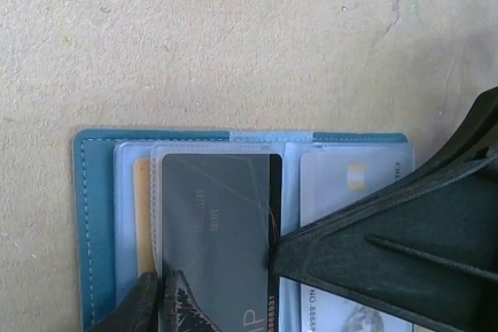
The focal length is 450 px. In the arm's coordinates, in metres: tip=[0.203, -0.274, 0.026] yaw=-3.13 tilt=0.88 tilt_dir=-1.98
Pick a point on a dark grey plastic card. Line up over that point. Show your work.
Dark grey plastic card: pixel (220, 199)
Spot straight below the gripper: (144, 274)
Error right in the picture ~ 0.024 m
Error up in the picture ~ 0.028 m
Picture right, in the arm's axes = (cos(yaw), sin(yaw)) = (cos(-3.13), sin(-3.13)) = (-1.000, -0.012)
Picture up, in the arm's axes = (-sin(yaw), cos(yaw)) = (0.012, -1.000)
Move = error right * picture right + error up * picture up = 0.024 * (-1.000, -0.012) + 0.028 * (0.012, -1.000) = (-0.024, -0.028) m
Goal = tip + move = (0.203, -0.274) + (-0.024, -0.028) = (0.179, -0.302) m
Length of the move = sqrt((-0.024)**2 + (-0.028)**2) = 0.037 m
Already lined up (within 0.02 m)? 0.037 >= 0.02, so no
